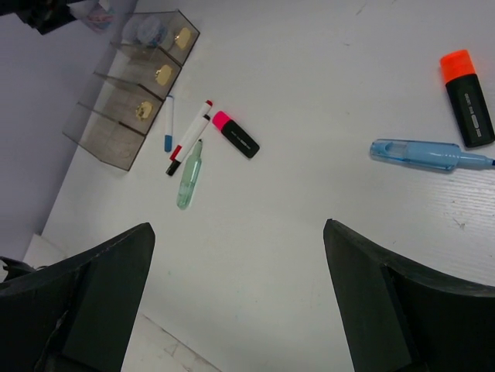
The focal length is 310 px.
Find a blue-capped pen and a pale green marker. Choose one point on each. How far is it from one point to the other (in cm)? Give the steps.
Blue-capped pen: at (437, 155), depth ≈ 29.7 cm
Pale green marker: at (193, 163), depth ≈ 49.1 cm
Difference across the image ≈ 27.3 cm
Depth difference = 49.1 - 29.7 = 19.4 cm
Total distance = √(difference across the image² + depth difference²) = √(27.3² + 19.4²) = 33.5 cm
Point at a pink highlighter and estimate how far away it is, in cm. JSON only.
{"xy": [229, 128], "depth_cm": 46.4}
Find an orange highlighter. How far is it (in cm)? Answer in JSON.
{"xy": [462, 85], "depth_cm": 30.0}
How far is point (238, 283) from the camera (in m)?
0.395
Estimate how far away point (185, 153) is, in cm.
51.9
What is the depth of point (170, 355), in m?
0.421
